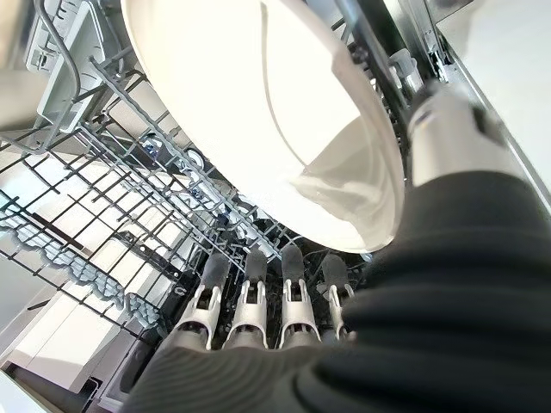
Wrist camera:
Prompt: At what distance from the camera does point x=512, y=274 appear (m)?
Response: 0.048 m.

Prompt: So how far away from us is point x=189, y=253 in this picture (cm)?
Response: 47.4 cm.

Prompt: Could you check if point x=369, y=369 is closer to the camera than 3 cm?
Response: No.

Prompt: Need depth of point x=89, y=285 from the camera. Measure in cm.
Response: 36.9 cm.

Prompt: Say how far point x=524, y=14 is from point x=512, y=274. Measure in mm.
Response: 387 mm.

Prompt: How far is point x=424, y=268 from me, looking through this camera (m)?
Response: 0.056 m.

